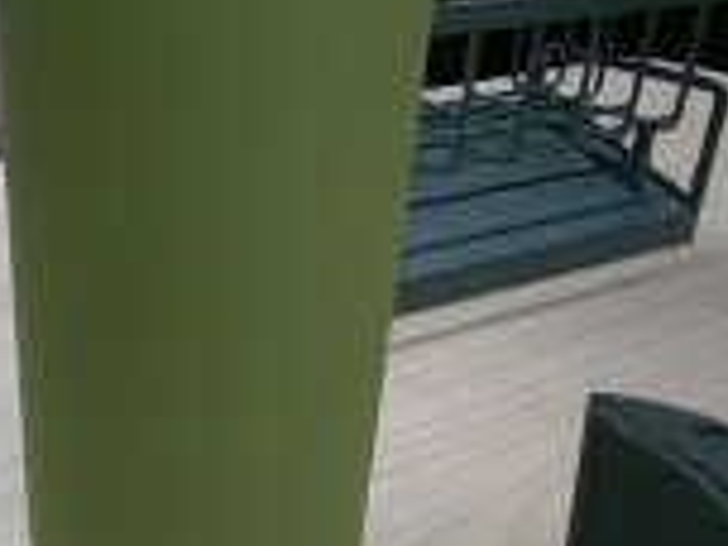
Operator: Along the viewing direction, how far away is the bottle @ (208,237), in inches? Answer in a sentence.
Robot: The camera is separated from the bottle @ (208,237) by 6.5 inches.
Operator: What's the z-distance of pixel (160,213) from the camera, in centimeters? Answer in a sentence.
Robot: From the lens, pixel (160,213) is about 16.2 centimeters away.
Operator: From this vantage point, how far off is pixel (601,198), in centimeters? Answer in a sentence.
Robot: Measured from the camera, pixel (601,198) is 45.9 centimeters away.
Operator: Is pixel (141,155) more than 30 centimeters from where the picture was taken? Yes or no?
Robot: No.
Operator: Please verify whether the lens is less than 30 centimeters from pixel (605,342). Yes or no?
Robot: No.
